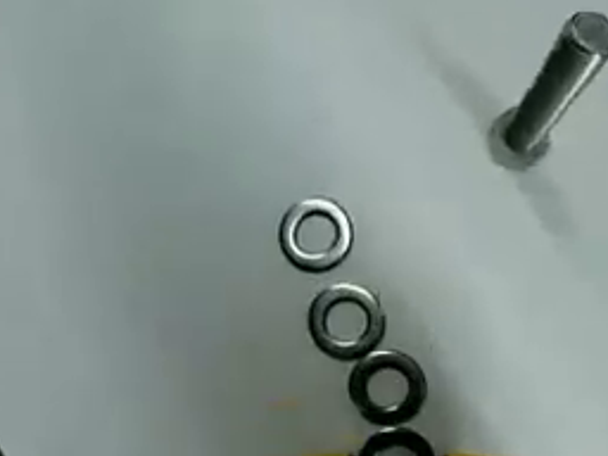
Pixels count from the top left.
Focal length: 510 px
Is the shiny steel washer at pixel <317, 262>'s width under 4 cm? Yes or no?
Answer: yes
In this picture, how far from the camera is the shiny steel washer at pixel <317, 262> in centimeters? Number only.
Answer: 12.7
